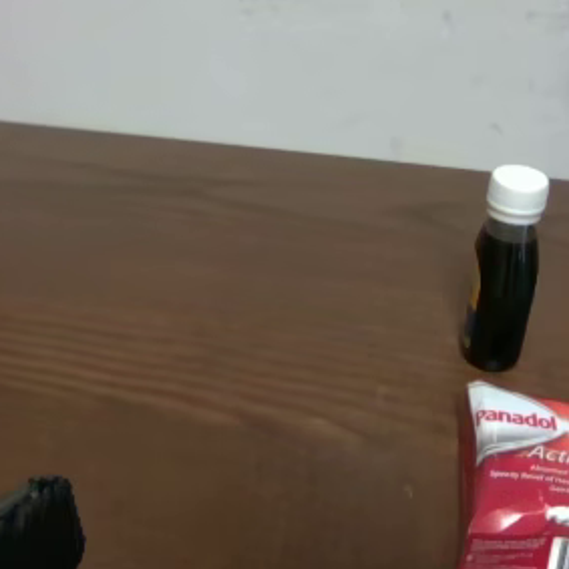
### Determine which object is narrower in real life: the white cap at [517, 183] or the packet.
the white cap

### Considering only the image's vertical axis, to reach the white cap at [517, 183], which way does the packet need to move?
up

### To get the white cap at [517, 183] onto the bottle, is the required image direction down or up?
down

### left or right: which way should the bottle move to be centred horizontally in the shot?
left

